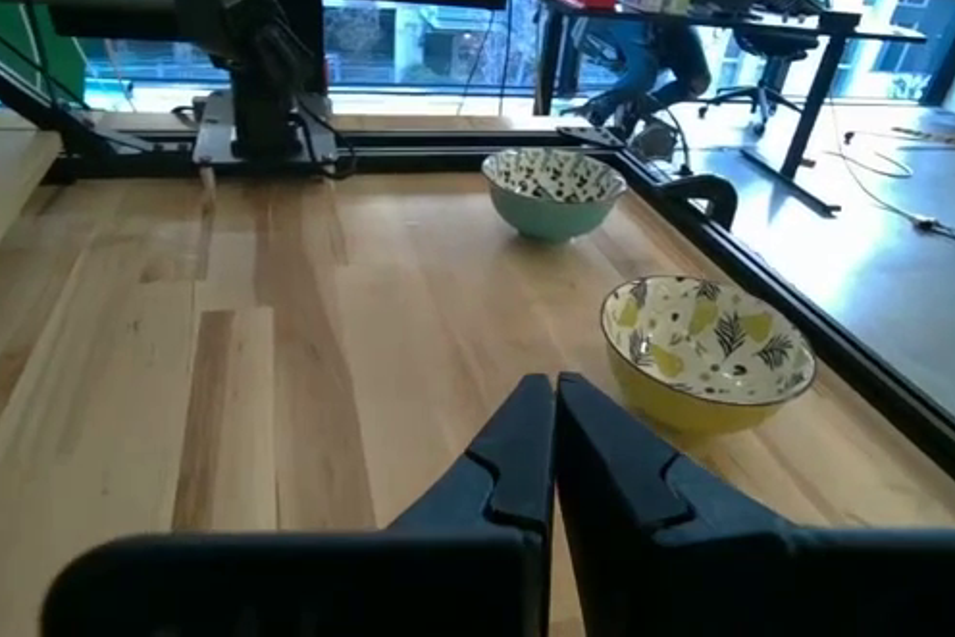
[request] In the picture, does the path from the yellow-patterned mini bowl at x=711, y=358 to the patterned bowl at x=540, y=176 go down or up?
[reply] up
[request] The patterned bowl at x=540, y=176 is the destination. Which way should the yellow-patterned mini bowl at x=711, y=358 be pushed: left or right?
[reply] left
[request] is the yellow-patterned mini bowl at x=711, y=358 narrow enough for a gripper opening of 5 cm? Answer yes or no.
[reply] no
